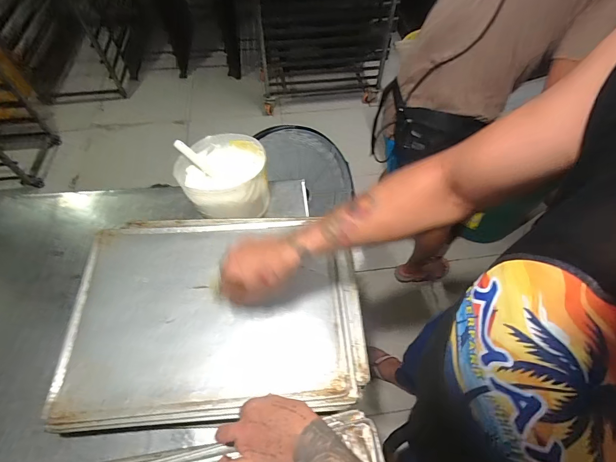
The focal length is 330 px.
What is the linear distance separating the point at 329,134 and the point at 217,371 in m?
1.927

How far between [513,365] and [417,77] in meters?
0.785

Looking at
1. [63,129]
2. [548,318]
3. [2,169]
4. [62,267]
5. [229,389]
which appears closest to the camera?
[548,318]

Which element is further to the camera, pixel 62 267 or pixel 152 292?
pixel 62 267

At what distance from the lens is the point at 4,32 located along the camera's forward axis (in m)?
1.917

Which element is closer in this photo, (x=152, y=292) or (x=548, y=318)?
(x=548, y=318)

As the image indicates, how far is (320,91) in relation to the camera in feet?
6.850

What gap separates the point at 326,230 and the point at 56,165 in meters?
2.222

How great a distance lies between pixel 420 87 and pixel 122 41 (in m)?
2.086

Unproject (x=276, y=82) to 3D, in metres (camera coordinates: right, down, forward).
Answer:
(-0.194, -0.907, 2.042)

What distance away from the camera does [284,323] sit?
0.568m

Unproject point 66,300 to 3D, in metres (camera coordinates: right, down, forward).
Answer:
(-0.475, 0.136, 0.658)

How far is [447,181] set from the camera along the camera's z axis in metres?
0.382

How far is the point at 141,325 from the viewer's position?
1.841 feet

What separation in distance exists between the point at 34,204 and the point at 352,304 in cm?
74.6

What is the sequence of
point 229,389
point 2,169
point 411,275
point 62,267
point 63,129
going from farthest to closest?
point 63,129 > point 2,169 > point 411,275 > point 62,267 > point 229,389

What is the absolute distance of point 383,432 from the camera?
47.79 inches

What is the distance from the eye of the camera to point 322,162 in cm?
147.5

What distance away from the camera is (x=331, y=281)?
61.3 cm

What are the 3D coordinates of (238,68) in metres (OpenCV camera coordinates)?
(-0.492, -1.156, 2.373)

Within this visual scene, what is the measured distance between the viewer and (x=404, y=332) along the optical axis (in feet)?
4.544

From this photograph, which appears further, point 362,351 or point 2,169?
point 2,169

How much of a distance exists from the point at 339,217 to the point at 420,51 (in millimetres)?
637
